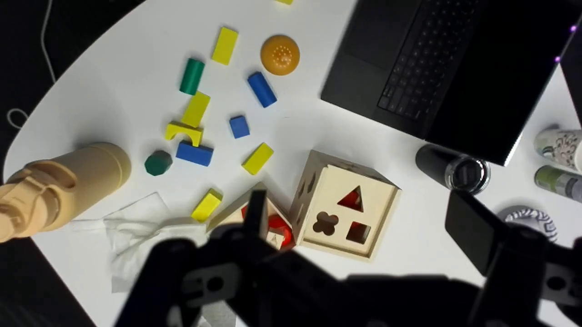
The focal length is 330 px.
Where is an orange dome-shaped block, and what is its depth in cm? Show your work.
Pixel: (279, 51)
Opposite edges: (280, 35), (280, 75)
Apparent span = 75 - 35 = 40 px
Real span ≈ 7.1 cm
Depth = focal length * real span / apparent span = 330 * 7.1 / 40 = 58.6 cm
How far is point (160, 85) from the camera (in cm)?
61.0
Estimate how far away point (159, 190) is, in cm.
65.1
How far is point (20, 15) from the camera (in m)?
1.270
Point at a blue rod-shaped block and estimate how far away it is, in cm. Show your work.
Pixel: (259, 85)
Opposite edges: (252, 74), (271, 104)
Apparent span = sqrt((271 - 252)^2 + (104 - 74)^2) = 36 px
Real span ≈ 6.2 cm
Depth = focal length * real span / apparent span = 330 * 6.2 / 36 = 56.8 cm
